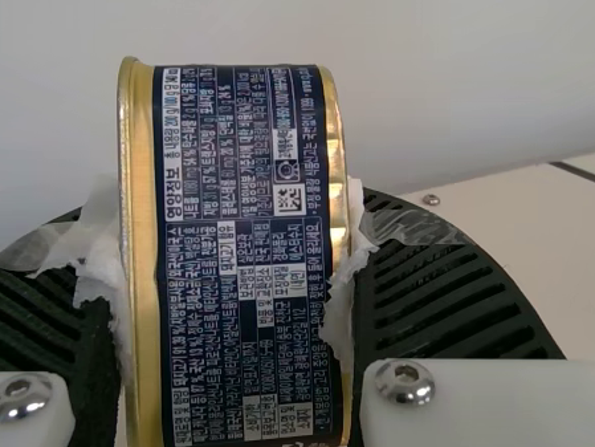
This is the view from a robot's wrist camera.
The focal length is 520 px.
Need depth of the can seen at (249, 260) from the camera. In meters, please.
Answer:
0.099 meters from the camera.
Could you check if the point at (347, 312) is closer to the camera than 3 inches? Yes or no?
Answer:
no
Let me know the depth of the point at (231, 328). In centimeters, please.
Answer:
Depth: 9.9 centimeters.
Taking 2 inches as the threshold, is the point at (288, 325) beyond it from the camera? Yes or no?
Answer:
yes
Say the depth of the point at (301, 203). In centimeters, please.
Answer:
It's roughly 10.1 centimeters from the lens.
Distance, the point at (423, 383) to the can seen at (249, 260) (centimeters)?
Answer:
It comes to 4.3 centimeters.
